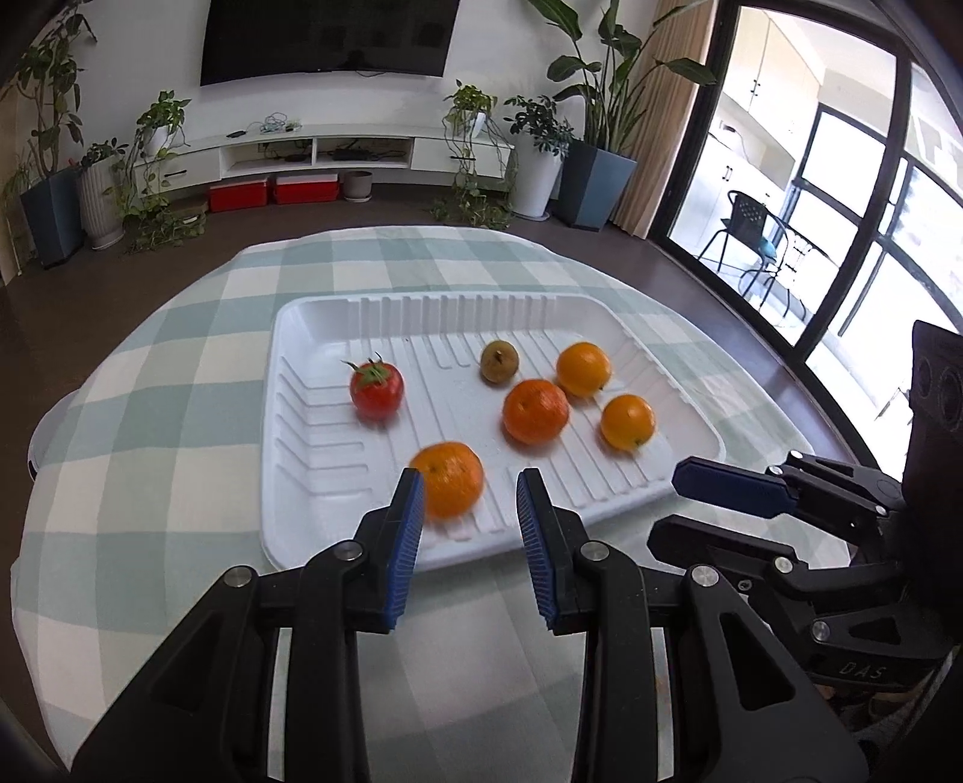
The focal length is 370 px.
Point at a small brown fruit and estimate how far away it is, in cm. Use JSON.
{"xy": [498, 362], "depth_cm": 24.8}
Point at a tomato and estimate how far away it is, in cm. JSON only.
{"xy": [377, 390], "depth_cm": 19.9}
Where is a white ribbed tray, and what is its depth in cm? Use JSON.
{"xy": [313, 314], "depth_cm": 24.9}
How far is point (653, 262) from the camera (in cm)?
216.4
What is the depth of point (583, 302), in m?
0.326
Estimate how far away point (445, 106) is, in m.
1.843
